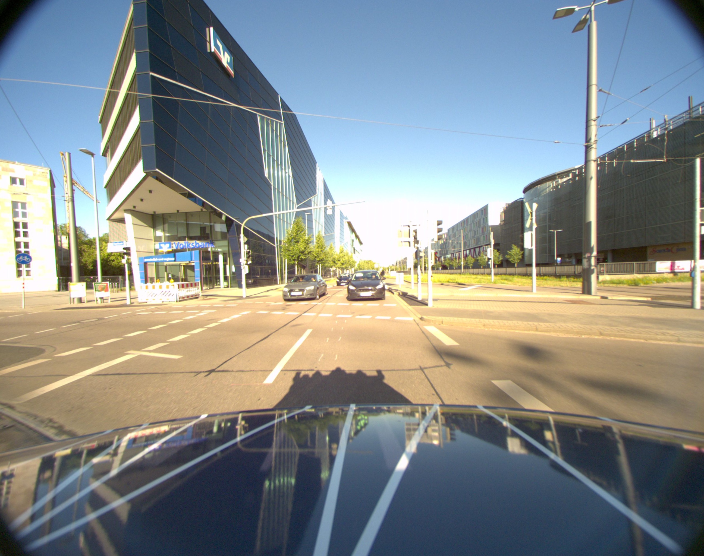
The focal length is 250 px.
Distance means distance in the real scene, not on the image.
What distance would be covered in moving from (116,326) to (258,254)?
752 inches

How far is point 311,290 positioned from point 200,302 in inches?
282

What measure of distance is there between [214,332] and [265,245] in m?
22.9

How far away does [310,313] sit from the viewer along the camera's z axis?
9.39 m

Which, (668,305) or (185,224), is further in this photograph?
(185,224)

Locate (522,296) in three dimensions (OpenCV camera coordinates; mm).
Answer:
(6293, 591, 9186)

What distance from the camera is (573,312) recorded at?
6.30 metres

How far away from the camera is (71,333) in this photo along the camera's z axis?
755 centimetres

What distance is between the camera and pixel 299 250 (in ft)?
78.3

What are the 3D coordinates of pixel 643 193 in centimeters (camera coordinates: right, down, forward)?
(4892, -1464, 4163)

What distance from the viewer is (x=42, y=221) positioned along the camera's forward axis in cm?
3054

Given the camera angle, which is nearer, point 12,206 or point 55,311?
point 55,311

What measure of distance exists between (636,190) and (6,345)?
7100 centimetres

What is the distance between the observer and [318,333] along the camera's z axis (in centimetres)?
636

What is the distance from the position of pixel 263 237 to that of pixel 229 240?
3.49 m

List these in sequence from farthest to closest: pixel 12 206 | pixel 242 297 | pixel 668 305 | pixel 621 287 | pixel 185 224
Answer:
pixel 12 206 > pixel 185 224 > pixel 242 297 > pixel 621 287 > pixel 668 305

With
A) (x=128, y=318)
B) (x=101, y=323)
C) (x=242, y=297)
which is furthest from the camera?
(x=242, y=297)

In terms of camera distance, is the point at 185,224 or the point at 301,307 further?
the point at 185,224

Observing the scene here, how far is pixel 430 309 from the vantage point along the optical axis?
7175mm

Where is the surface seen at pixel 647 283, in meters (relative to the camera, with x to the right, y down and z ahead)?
(16.20, 0.14, 13.61)

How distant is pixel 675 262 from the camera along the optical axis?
20022mm

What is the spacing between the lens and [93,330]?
771 cm

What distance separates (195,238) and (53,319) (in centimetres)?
1774
